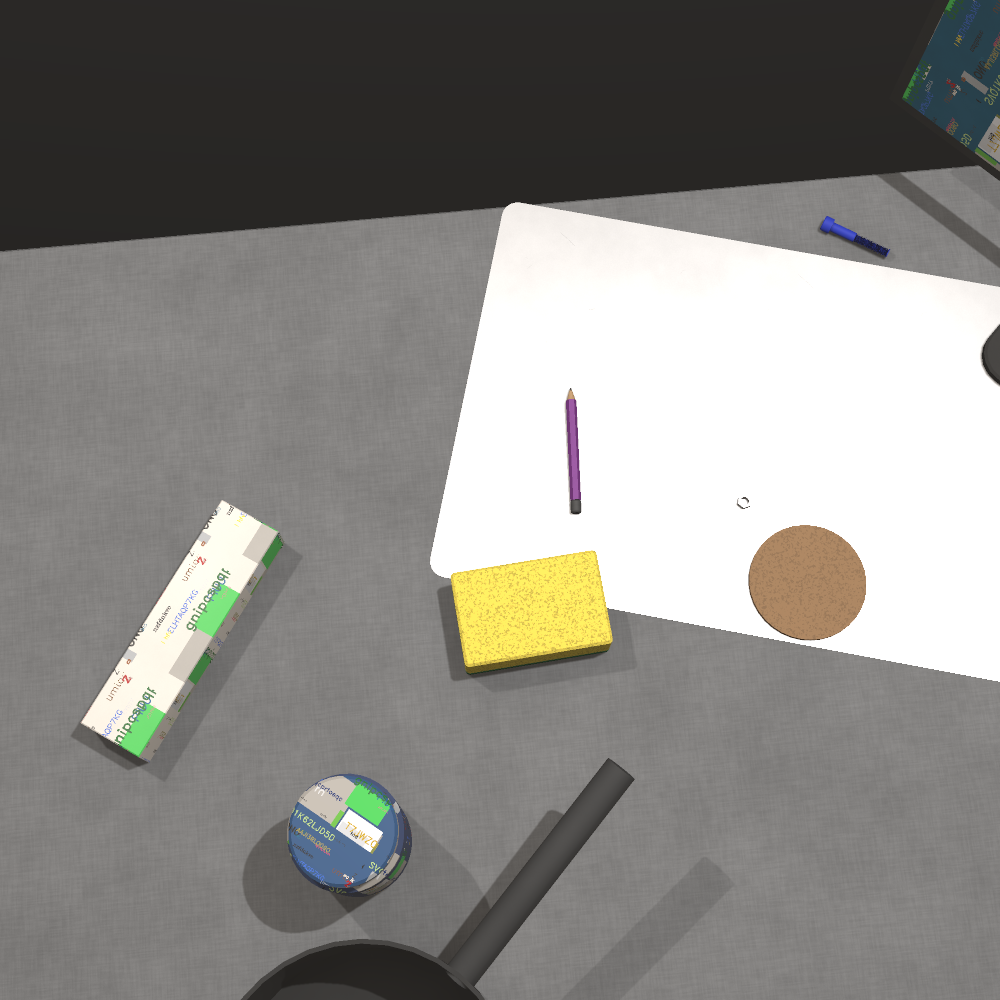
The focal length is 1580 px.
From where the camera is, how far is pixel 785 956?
3.686 ft

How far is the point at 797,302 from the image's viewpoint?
1.26 meters

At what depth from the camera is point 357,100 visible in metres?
1.63

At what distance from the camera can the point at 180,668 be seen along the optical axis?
44.92 inches

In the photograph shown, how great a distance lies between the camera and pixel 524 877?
3.328ft

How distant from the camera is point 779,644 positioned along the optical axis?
3.883 feet

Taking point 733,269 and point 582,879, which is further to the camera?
point 733,269

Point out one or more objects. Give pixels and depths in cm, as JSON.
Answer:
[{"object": "box", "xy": [184, 631], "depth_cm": 114.8}, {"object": "sponge", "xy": [531, 612], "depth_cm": 115.0}]

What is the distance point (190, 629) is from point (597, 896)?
0.35 meters

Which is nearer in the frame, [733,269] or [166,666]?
[166,666]

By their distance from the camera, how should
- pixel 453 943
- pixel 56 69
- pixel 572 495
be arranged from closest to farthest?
pixel 453 943
pixel 572 495
pixel 56 69

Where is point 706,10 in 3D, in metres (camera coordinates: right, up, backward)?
(0.201, 0.475, -1.533)

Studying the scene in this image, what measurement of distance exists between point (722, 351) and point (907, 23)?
0.55 metres

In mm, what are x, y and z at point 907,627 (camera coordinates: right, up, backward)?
(306, -96, -1187)

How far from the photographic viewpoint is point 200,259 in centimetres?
126.6

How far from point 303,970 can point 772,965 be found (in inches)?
13.10

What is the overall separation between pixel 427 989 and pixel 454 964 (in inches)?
4.40

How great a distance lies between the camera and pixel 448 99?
64.84 inches
